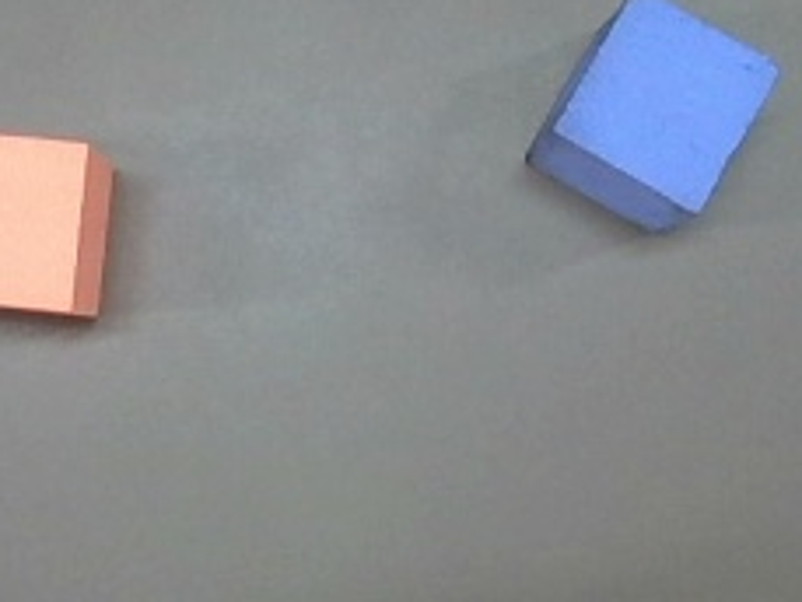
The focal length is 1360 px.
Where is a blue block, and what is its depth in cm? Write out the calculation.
Pixel: (653, 117)
Edges: (603, 200), (706, 25)
Span in the image = √((706 − 603)² + (200 − 25)²) = 203 px
True span ≈ 6.9 cm
Depth = focal length × true span / span in the image = 1360 × 6.9 / 203 = 46.2 cm
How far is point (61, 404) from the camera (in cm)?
54.3
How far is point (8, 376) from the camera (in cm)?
54.3
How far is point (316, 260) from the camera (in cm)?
53.7
